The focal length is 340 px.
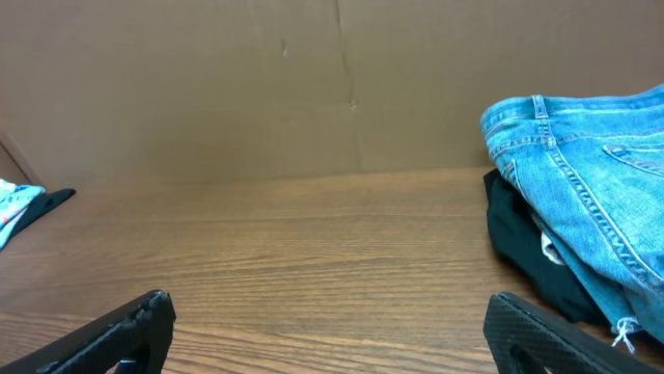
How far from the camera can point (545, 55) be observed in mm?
496

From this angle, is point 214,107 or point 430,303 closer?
point 430,303

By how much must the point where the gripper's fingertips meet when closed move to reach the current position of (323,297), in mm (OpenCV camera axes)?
(-6, 86, 267)

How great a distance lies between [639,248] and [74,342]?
323 millimetres

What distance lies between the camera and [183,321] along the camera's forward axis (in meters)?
0.362

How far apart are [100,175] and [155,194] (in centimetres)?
18.8

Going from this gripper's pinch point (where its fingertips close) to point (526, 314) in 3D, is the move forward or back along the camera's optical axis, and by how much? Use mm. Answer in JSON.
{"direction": "back", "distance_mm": 18}

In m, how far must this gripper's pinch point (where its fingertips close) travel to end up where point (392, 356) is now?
0.228

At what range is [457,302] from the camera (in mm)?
327

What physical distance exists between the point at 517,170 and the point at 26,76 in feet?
3.026

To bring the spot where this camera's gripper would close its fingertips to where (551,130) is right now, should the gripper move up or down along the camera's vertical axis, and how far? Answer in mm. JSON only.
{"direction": "up", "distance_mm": 98}

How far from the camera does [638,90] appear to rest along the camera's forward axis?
0.494 metres

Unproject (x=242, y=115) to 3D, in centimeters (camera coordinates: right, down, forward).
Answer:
(-16.4, -13.2, 63.9)

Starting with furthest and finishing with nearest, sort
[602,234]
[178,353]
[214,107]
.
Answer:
[214,107] → [178,353] → [602,234]

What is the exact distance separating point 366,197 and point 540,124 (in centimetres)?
26.1

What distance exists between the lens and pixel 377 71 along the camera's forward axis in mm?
553

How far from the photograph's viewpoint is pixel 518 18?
0.480 metres

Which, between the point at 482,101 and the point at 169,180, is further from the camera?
the point at 169,180

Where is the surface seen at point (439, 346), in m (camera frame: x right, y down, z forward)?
(0.095, 0.138, 0.287)

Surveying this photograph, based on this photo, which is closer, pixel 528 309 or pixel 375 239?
pixel 528 309

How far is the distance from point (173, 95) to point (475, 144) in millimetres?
566

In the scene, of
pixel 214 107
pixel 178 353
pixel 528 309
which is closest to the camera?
pixel 528 309

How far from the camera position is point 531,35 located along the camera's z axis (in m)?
0.487

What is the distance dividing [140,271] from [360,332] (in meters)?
0.324

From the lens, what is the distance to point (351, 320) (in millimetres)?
328

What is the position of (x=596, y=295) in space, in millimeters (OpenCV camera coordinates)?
(216, 89, 269)

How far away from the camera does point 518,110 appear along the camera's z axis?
423 millimetres
